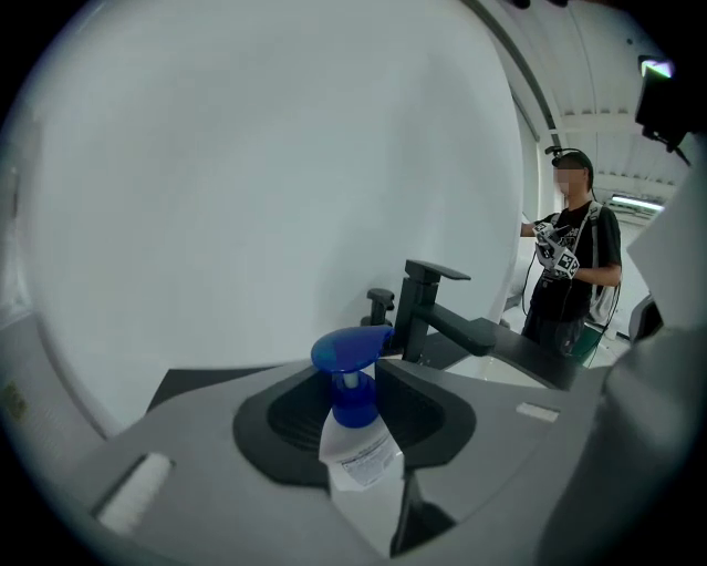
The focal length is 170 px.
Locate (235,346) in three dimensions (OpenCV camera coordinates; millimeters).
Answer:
(-179, 96, 213)

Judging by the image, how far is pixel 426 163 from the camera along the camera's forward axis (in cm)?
26.2

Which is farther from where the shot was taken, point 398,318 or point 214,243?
point 398,318

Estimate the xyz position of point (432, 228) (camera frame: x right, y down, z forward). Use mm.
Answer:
(157, -108, 306)

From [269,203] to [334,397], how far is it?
0.220m

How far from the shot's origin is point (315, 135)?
0.182m

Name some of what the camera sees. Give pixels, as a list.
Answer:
- clear bottle [356,458]

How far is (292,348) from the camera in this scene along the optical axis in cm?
25.2

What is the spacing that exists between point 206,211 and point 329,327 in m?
0.243

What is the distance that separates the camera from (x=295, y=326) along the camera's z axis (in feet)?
0.807

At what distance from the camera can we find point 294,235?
0.212 meters

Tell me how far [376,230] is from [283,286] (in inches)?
6.50

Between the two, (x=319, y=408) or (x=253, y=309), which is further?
(x=253, y=309)

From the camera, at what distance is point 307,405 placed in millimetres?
76

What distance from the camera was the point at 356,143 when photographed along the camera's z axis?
206mm

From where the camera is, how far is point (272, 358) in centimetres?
24.2

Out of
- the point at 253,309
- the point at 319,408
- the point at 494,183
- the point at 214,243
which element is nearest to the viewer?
the point at 319,408

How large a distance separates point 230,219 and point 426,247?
32.9cm
